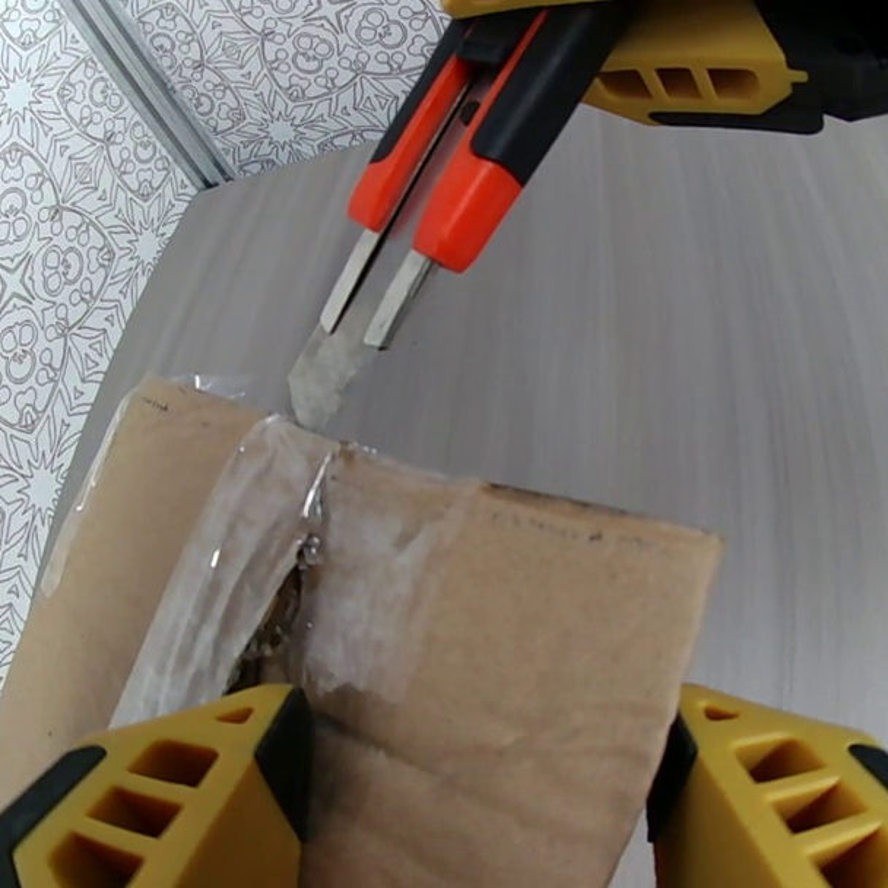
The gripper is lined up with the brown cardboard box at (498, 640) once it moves 0.1 inches right and 0.8 inches up.
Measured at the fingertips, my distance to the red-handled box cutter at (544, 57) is 4.3 inches.
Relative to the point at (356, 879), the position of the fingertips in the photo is higher.
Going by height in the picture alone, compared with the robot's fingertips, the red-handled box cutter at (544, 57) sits higher.
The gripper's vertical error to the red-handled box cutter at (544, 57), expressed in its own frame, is 3.9 inches up.
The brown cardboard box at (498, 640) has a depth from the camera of 3.2 inches.
